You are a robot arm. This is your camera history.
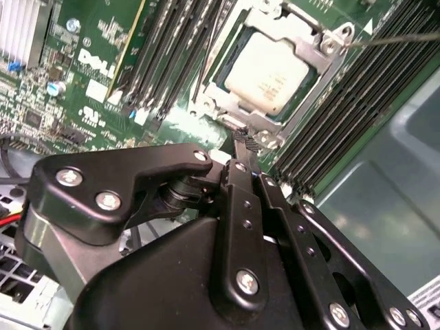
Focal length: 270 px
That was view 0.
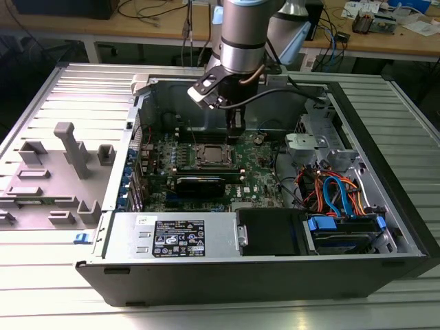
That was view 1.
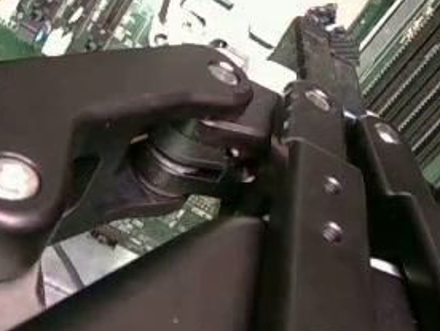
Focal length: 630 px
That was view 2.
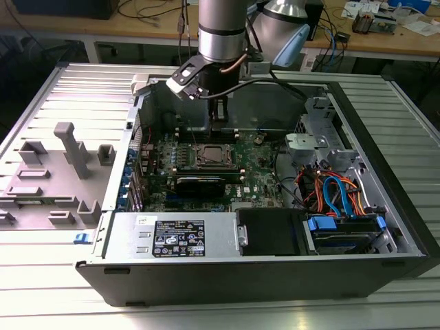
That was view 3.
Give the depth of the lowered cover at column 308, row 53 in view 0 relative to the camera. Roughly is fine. 16 cm
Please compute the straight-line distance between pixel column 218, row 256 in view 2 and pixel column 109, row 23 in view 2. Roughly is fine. 15 cm
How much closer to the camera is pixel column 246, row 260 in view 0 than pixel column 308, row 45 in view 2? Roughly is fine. 8 cm
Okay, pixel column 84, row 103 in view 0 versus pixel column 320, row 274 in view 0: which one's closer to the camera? Pixel column 320, row 274 in view 0
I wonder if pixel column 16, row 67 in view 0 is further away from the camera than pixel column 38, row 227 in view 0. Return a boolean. True
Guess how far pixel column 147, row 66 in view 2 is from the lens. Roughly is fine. 11 cm
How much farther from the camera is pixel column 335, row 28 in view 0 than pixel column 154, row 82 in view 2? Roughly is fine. 6 cm
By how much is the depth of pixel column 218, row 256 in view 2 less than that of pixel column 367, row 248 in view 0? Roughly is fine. 7 cm
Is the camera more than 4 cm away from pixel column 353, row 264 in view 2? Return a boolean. True
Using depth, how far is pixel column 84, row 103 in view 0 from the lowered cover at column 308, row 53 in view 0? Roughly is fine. 16 cm
